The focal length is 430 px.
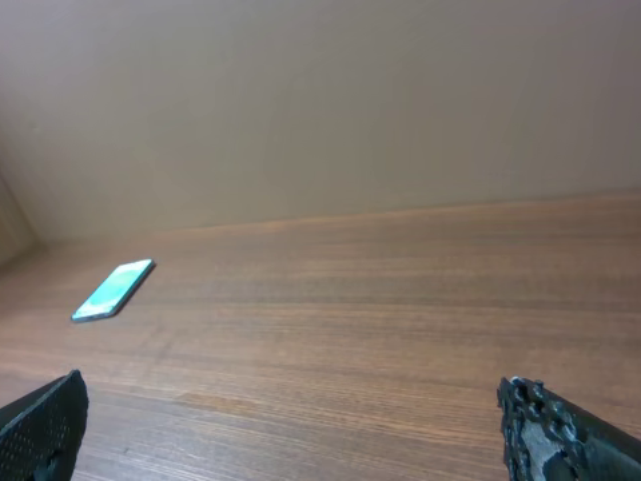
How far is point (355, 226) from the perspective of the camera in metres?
0.627

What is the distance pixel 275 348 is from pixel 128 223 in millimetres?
562

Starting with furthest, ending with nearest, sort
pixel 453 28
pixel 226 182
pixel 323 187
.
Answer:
1. pixel 226 182
2. pixel 323 187
3. pixel 453 28

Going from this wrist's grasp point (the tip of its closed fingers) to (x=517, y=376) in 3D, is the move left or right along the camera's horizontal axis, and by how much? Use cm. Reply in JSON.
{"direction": "right", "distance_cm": 15.0}

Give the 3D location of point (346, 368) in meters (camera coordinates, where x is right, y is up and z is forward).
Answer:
(0.022, -0.109, 0.372)

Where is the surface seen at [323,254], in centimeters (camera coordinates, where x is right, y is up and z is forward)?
(0.3, -1.8, 57.4)

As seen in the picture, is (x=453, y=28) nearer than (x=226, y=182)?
Yes

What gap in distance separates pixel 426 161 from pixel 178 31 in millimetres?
404

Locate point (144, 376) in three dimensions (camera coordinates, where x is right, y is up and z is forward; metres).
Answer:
(-0.178, -0.137, 0.427)

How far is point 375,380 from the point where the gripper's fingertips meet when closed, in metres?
0.275

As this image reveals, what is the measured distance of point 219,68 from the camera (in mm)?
625

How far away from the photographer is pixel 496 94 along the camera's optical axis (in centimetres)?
52.8

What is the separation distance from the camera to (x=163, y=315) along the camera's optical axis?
0.527 m

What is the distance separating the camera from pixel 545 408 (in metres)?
0.083

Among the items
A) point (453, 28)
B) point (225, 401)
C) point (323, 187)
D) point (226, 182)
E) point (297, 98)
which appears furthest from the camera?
point (226, 182)

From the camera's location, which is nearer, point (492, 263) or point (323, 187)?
point (492, 263)

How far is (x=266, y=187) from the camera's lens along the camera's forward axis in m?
0.698

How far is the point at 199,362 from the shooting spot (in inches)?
16.80

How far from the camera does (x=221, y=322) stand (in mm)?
484

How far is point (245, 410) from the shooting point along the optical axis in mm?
355

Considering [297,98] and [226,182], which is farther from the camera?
[226,182]

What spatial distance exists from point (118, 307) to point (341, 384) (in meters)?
0.360

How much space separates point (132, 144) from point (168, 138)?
0.272ft

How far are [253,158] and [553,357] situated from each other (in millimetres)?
496

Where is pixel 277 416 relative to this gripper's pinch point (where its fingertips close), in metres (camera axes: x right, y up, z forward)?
(-0.029, -0.105, 0.247)

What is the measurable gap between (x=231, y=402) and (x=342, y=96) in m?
0.414

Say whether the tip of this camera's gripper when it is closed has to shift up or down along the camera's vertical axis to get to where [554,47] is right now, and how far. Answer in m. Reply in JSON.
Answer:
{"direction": "up", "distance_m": 0.247}
